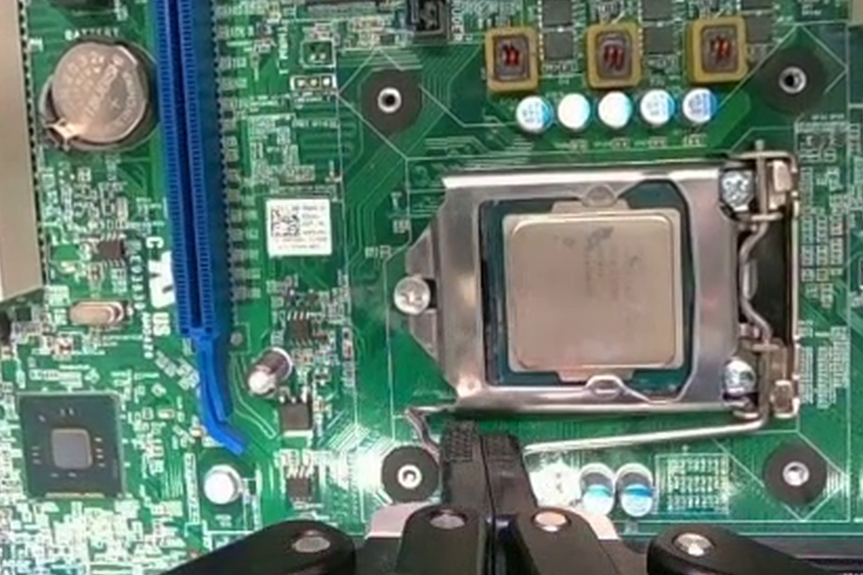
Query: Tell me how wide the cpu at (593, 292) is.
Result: The physical width of the cpu at (593, 292) comes out to 3.2 cm.
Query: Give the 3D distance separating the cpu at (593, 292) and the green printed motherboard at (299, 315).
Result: The green printed motherboard at (299, 315) lies at a distance from the cpu at (593, 292) of about 5.8 cm.
